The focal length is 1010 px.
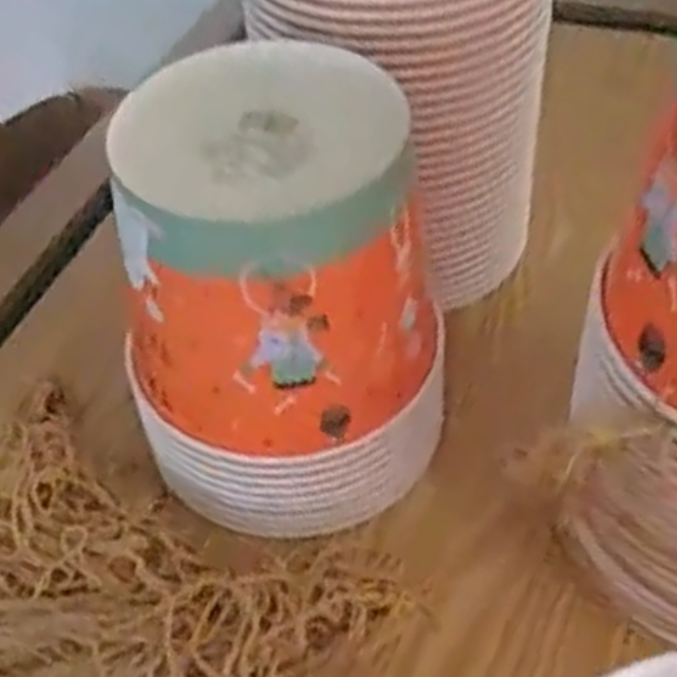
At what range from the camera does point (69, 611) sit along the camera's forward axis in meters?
0.463

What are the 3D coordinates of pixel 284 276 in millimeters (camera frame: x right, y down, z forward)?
(-22, -25, 404)

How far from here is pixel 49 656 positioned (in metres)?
0.457

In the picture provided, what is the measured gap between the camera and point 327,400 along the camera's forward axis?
45.3cm

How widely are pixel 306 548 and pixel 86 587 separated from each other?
0.109 metres

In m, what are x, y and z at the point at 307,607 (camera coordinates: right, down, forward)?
(-0.014, 0.124, 0.464)

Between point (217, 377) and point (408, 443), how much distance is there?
0.115 meters

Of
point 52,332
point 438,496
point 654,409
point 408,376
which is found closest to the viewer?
point 654,409

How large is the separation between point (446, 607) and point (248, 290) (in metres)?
0.190

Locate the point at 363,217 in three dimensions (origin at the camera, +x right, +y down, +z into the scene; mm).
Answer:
(10, -49, 407)

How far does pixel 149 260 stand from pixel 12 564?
0.169 m

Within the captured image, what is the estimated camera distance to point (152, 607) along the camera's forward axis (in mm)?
458

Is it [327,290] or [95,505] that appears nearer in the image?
[327,290]

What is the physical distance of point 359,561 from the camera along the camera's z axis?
1.641ft

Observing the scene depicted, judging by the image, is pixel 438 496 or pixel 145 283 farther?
pixel 438 496

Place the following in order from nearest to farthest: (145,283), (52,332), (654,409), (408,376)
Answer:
(654,409) < (145,283) < (408,376) < (52,332)

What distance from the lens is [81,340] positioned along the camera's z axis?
60.6 cm

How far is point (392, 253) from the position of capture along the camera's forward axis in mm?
428

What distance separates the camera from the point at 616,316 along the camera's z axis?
0.405 metres

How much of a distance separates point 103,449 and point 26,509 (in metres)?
0.071

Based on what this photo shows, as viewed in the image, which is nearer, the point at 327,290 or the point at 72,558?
the point at 327,290

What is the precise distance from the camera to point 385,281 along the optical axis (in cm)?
43.5

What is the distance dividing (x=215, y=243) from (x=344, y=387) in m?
0.096
